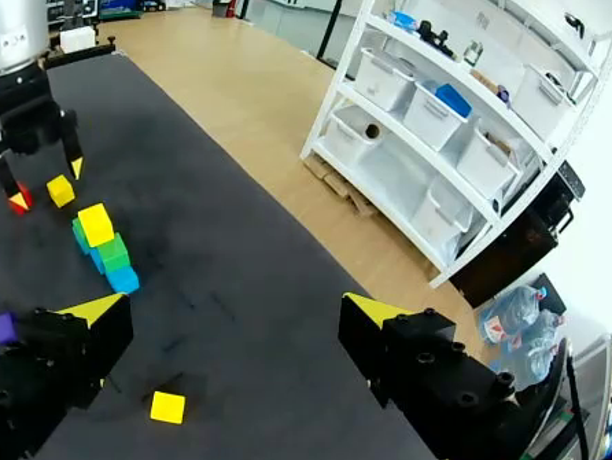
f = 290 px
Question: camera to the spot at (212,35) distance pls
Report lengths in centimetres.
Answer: 248.8 centimetres.

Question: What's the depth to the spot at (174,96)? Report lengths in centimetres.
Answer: 165.4 centimetres.

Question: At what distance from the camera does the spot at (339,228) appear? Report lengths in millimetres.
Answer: 1483 millimetres.

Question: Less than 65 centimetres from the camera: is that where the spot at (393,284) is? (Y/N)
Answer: N.

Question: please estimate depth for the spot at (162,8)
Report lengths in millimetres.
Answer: 2532 millimetres.

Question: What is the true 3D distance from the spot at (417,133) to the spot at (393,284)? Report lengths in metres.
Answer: 0.727 metres.

